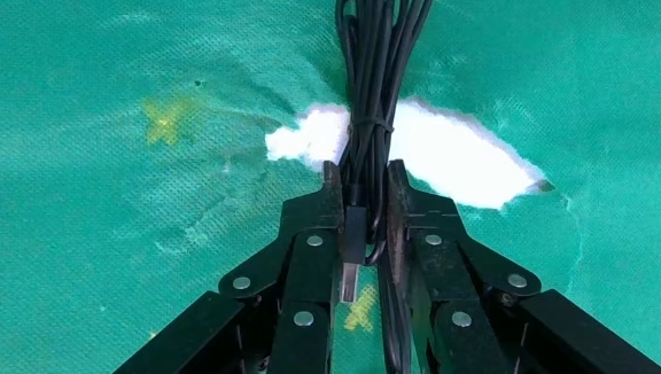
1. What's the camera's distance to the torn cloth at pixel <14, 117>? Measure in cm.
About 17.0 cm.
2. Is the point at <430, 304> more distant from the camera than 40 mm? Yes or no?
Yes.
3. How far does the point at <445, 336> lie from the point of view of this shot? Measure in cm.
About 8.5 cm.
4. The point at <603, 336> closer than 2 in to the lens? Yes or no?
No.
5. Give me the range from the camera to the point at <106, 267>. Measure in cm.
About 17.5 cm.
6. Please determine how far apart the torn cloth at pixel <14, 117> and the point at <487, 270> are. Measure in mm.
About 161 mm.
